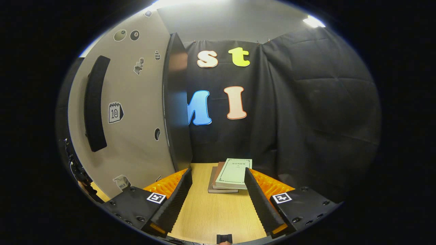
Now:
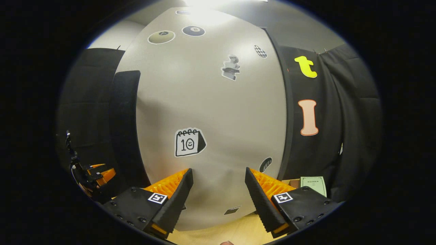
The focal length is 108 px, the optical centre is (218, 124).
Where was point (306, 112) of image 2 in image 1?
[231, 97]
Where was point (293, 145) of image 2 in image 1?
[220, 129]
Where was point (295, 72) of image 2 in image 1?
[224, 63]
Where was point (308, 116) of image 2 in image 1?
[234, 101]
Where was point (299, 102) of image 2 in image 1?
[225, 89]
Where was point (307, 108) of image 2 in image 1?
[232, 94]
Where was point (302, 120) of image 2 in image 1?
[228, 105]
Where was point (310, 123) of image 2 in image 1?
[237, 107]
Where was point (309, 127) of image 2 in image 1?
[236, 111]
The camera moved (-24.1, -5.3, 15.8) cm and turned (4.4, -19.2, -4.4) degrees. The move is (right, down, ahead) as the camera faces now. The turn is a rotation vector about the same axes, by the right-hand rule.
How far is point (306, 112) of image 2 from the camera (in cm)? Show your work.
Match in image 1: (231, 97)
Lens distortion: too large to triangulate
Depth by eye ≈ 58.3 cm
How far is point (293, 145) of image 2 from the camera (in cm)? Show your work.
Match in image 1: (220, 129)
Lens distortion: too large to triangulate
Depth by eye ≈ 61.7 cm
